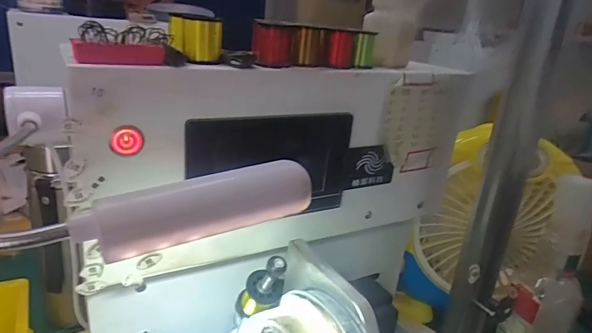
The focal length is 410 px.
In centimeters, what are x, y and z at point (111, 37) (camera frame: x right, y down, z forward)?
(-11.0, -7.6, 24.5)

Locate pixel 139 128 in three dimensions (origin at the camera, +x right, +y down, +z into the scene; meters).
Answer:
(-0.100, -0.024, 0.263)

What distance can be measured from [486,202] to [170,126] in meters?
0.266

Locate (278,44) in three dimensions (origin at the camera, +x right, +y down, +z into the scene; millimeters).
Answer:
(-13, -89, 301)

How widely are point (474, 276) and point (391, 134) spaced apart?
0.488 ft

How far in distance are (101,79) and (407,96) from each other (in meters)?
0.244

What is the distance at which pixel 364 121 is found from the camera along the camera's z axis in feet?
1.146

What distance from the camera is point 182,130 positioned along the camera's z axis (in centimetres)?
27.7

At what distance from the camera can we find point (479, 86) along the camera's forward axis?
0.523 meters

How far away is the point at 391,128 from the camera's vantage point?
366 mm

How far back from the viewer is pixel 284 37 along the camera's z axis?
302mm

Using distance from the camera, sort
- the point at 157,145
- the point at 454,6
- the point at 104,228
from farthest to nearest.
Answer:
the point at 454,6 → the point at 157,145 → the point at 104,228

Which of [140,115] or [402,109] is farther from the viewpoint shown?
[402,109]

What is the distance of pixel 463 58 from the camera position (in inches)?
21.75

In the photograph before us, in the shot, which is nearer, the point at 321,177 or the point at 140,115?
the point at 140,115

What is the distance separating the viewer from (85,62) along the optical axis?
0.786 feet

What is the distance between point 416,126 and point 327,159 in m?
0.096

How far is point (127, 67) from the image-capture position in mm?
248

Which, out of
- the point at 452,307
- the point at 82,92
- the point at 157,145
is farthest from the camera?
the point at 452,307

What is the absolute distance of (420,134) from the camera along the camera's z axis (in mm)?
384

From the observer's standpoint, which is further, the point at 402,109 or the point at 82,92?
the point at 402,109

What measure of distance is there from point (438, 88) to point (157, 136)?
251 millimetres

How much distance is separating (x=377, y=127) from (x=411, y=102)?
40mm
